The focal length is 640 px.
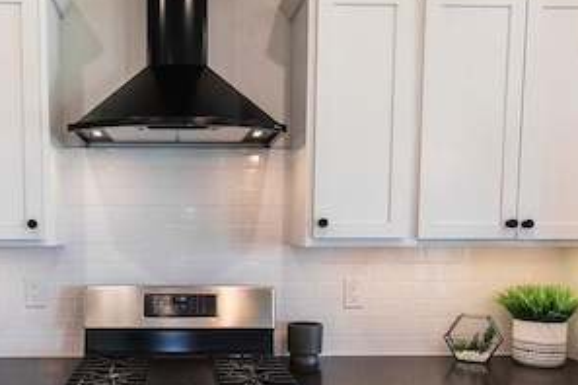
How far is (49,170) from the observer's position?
7.37 ft

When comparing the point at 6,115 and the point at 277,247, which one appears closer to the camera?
the point at 6,115

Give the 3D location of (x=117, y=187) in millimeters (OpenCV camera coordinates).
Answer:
(-694, -17, 2536)

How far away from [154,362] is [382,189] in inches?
41.7

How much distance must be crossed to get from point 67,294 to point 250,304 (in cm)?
75

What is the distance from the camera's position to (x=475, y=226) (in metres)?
2.39

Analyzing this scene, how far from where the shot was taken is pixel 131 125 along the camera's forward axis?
208cm

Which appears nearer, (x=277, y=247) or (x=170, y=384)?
(x=170, y=384)

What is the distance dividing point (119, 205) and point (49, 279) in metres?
0.42

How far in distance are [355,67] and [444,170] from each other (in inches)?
19.2

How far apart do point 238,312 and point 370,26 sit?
1.16 metres

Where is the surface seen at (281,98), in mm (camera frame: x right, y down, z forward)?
(-39, -368, 2629)

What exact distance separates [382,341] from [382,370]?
286 mm

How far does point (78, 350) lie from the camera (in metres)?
2.48

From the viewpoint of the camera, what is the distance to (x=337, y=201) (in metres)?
2.34

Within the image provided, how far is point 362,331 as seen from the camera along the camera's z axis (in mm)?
2632

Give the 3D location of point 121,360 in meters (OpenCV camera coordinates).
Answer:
(-0.64, 0.64, 2.30)

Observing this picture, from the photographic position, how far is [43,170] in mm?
2210

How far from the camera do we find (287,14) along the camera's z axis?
8.60 feet

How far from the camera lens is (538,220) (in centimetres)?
242

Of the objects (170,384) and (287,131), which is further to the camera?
(287,131)
